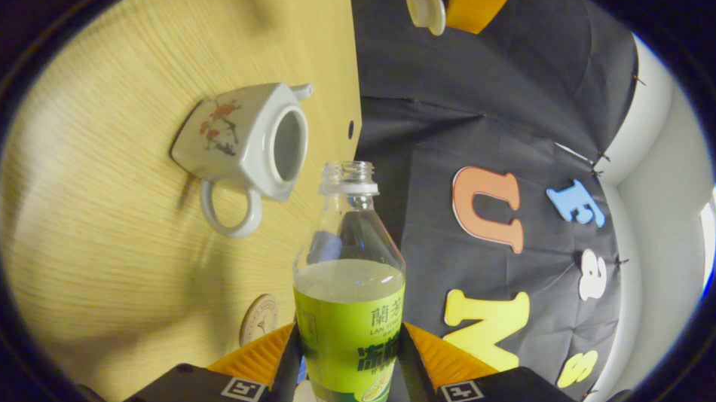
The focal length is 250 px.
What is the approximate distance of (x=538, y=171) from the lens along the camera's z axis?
2.898 feet

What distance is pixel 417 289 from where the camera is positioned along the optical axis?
600 mm

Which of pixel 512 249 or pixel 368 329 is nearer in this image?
pixel 368 329

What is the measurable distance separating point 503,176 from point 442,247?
0.482 metres

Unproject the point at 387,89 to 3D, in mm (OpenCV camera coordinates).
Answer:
(116, -513, 874)

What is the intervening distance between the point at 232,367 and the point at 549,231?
106.6 centimetres

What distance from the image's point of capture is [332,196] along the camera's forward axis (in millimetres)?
117

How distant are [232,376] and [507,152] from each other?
1144 mm

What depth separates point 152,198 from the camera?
11.0cm

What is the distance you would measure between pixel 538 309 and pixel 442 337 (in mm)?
392

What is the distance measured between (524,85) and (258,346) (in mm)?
1317

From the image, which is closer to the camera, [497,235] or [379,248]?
[379,248]

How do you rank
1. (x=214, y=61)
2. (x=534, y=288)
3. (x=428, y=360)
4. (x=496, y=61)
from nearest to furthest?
(x=428, y=360) < (x=214, y=61) < (x=534, y=288) < (x=496, y=61)

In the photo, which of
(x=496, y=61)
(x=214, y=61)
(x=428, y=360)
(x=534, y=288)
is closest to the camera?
(x=428, y=360)

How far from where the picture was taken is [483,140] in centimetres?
91.2

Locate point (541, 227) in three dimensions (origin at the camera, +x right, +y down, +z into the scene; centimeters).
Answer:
(72.5, 10.1, 75.0)

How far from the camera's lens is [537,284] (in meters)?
0.624

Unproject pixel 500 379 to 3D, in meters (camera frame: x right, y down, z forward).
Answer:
(0.052, 0.071, 0.052)

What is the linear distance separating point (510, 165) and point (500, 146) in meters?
0.102

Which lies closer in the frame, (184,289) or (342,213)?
(342,213)

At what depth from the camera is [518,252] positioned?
68.4cm

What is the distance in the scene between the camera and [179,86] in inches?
4.28

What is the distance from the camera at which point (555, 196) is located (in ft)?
2.813
